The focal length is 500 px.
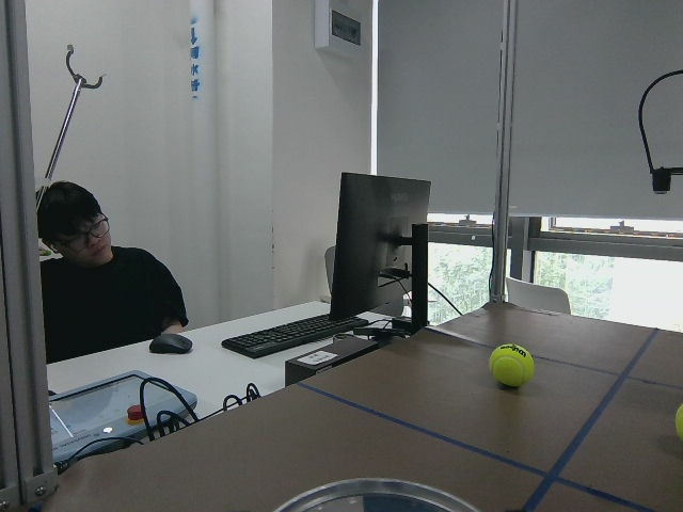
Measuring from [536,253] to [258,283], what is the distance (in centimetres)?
155.4

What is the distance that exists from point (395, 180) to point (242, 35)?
157.9 centimetres

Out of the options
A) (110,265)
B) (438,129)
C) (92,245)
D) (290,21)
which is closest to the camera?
(92,245)

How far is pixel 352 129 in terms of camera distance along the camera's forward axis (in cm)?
284.3

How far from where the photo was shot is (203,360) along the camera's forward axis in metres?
1.192

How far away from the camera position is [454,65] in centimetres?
271.7

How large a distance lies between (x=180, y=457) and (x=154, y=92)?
2.435m

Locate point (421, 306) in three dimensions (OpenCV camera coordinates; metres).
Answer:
(0.197, 0.121, 1.227)

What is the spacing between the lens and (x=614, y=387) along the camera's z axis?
0.796 meters

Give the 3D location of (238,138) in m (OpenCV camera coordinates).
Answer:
(-0.513, -0.598, 2.466)

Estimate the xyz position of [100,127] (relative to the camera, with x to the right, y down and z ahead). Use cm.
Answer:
(-116.8, -63.4, 240.0)

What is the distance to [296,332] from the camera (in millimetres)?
1379

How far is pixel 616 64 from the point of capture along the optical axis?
2.260 metres

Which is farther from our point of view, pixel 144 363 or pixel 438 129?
pixel 438 129

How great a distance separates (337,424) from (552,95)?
2.286 m

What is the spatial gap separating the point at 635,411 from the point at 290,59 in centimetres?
219.0

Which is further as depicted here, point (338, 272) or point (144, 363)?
point (144, 363)

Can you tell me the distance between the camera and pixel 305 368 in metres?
0.976

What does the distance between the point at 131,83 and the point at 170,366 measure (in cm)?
188.7

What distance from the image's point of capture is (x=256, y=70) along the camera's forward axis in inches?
93.27

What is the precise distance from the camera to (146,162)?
2.596 metres

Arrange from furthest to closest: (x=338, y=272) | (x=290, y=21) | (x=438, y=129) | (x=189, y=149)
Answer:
(x=438, y=129), (x=189, y=149), (x=290, y=21), (x=338, y=272)

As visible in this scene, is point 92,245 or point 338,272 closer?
point 338,272
